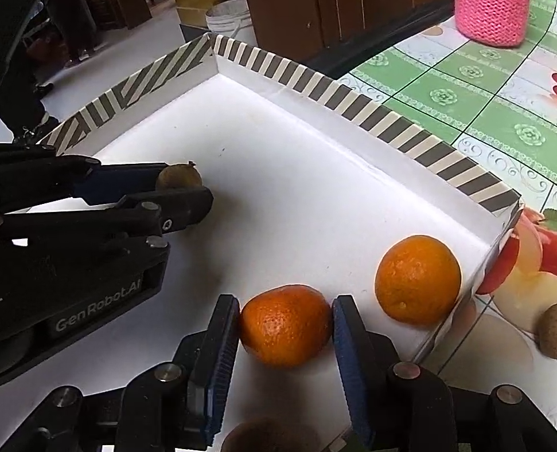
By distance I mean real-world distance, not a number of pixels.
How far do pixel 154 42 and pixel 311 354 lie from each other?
2924mm

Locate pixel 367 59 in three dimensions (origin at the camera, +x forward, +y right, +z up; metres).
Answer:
(0.258, 0.072, 0.135)

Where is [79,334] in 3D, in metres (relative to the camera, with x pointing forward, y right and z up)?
(0.079, -0.052, -0.029)

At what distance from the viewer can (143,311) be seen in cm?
15.1

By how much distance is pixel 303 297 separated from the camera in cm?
11.3

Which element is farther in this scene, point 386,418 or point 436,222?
point 436,222

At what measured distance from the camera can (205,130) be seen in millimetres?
212

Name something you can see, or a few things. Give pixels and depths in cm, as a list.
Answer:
- mandarin [285,326]: 10.6 cm
- loose orange [417,280]: 11.4 cm

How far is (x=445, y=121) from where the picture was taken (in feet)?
0.670

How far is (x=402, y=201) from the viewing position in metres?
0.163

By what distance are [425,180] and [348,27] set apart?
1.310 meters

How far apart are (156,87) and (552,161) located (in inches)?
10.38

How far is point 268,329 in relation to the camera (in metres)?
0.107

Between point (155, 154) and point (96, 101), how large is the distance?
0.054 m

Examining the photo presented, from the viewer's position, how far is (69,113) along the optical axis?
1963 millimetres

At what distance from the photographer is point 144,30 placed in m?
2.695

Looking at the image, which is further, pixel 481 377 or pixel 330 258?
pixel 330 258

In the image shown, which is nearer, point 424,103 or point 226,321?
point 226,321
